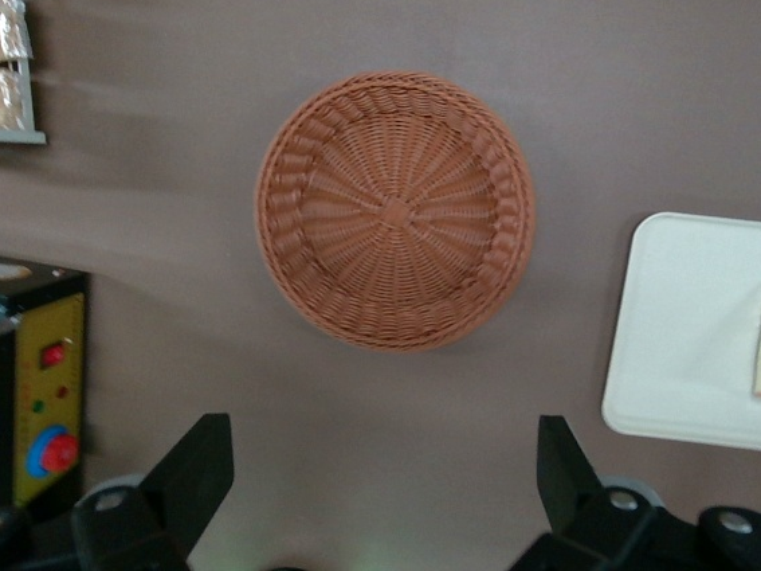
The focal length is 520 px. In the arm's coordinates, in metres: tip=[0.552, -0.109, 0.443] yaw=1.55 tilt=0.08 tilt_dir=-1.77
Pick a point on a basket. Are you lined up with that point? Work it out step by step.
Basket: at (395, 198)
Spot straight below the gripper: (443, 243)
Offset right in the image ~ -0.053 m
Offset up in the image ~ 0.052 m
Image right, in the arm's axes = (cos(yaw), sin(yaw)) = (cos(1.55), sin(1.55)) = (0.021, 1.000)
Image up, in the arm's axes = (-sin(yaw), cos(yaw)) = (-1.000, 0.021)
Move = offset right * image right + offset up * image up = -0.053 * (0.021, 1.000) + 0.052 * (-1.000, 0.021) = (-0.053, -0.052) m
Goal = tip + move = (0.552, -0.109) + (-0.053, -0.052) = (0.499, -0.161) m
Distance to move = sqrt((-0.053)**2 + (-0.052)**2) = 0.074 m
Lined up (within 0.02 m)? 0.074 >= 0.02, so no
